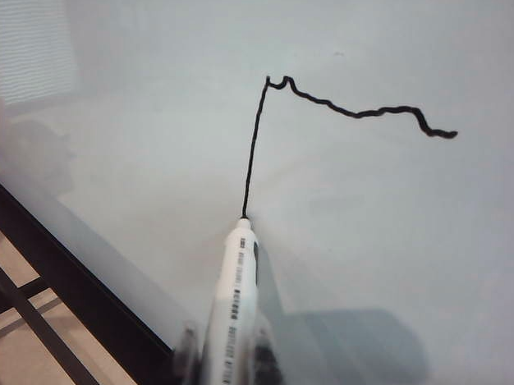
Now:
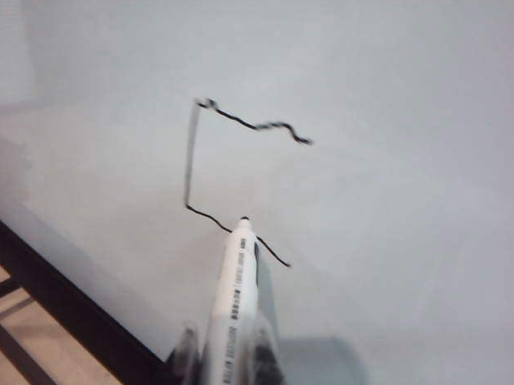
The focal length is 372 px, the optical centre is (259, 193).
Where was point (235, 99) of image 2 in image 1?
[324, 73]
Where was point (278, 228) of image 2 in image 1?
[382, 257]
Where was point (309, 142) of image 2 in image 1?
[452, 135]
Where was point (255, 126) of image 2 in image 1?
[354, 112]
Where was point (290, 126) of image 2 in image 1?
[417, 111]
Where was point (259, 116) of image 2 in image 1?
[362, 98]
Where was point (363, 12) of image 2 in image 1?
out of view
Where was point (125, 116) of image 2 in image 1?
[166, 105]
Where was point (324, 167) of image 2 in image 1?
[476, 173]
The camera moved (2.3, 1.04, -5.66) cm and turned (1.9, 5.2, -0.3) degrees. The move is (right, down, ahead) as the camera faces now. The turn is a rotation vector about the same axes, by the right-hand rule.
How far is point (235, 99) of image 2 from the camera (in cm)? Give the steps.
Match in image 1: (324, 73)
Lens distortion: small
Without the rotation = (324, 73) rotated by (-1.9, -5.2, 0.3) degrees = (290, 88)
Parallax in x = 290 - 235 = 55 px
Pixels from centre = 290 - 259 = 31 px
Depth = (focal length * move right - pixels from centre * move ahead) / parallax = (372 * 2.3 - 31 * (-5.66)) / 55 = (855.6 - (-175.46)) / 55 = 1031.06 / 55 = 18.7 cm
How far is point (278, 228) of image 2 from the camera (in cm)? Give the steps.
Match in image 1: (382, 257)
Lens distortion: small
Without the rotation = (382, 257) rotated by (-1.9, -5.2, 0.3) degrees = (346, 269)
Parallax in x = 346 - 278 = 68 px
Pixels from centre = 346 - 259 = 87 px
Depth = (focal length * move right - pixels from centre * move ahead) / parallax = (372 * 2.3 - 87 * (-5.66)) / 68 = (855.6 - (-492.42)) / 68 = 1348.02 / 68 = 19.8 cm
